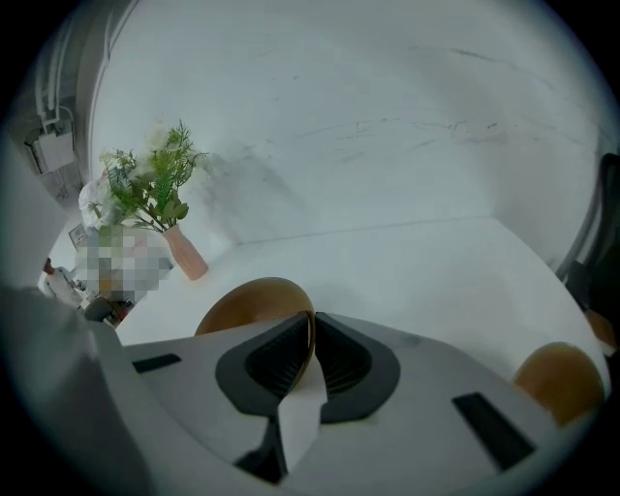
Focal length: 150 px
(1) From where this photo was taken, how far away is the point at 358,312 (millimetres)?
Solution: Roughly 145 mm from the viewpoint.
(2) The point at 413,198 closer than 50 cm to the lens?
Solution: yep
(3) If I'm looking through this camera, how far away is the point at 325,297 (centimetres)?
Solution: Maybe 17.2 cm.
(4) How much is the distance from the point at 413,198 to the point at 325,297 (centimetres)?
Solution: About 22.0 cm.
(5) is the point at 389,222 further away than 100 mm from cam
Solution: yep
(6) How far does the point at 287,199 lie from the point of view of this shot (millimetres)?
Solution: It's 282 mm away.
